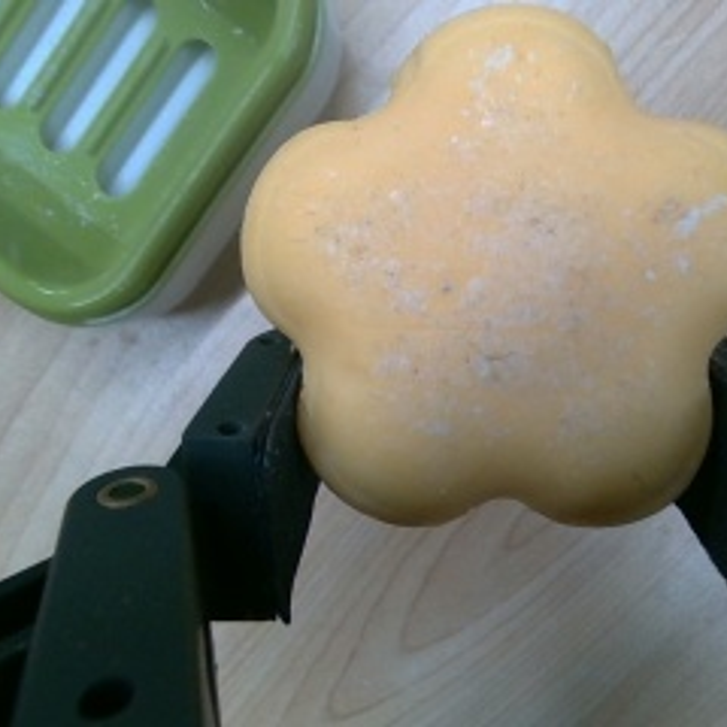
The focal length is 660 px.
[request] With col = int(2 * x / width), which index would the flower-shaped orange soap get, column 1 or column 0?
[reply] column 1
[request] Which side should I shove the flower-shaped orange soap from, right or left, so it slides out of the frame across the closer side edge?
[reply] left
